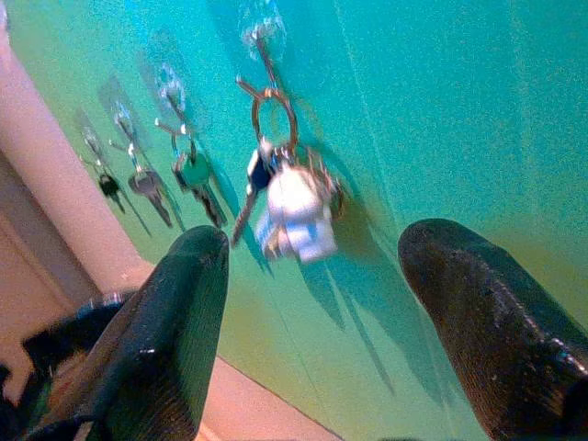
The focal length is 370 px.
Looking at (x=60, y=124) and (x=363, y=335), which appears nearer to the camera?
(x=363, y=335)

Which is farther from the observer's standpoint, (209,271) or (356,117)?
(356,117)

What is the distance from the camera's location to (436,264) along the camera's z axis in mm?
84

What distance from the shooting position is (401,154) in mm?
129

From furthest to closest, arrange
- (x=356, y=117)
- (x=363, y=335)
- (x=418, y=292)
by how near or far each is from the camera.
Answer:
(x=363, y=335), (x=356, y=117), (x=418, y=292)

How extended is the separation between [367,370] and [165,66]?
0.206 meters

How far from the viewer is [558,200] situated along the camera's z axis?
0.339 ft

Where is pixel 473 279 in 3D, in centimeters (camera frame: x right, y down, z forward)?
(3.4, 1.2, 7.1)

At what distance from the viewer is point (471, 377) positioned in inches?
2.90

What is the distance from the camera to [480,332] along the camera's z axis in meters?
0.069

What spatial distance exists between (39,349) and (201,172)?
13.8 centimetres

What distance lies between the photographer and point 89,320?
218mm

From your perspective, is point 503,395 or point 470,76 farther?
point 470,76

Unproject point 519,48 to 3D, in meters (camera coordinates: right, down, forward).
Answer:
(0.056, -0.042, 0.092)

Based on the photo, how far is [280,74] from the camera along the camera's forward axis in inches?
5.87

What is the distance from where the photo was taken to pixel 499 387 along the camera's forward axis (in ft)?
0.214

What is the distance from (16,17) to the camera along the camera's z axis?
0.335 m

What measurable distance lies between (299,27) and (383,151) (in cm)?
5.4

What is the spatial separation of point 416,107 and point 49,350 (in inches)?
9.29

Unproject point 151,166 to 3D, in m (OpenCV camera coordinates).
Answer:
(-0.111, -0.038, 0.289)

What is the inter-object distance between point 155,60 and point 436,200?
0.566 ft

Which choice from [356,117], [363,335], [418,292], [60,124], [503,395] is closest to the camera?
[503,395]

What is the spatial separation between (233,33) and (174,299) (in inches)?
5.05
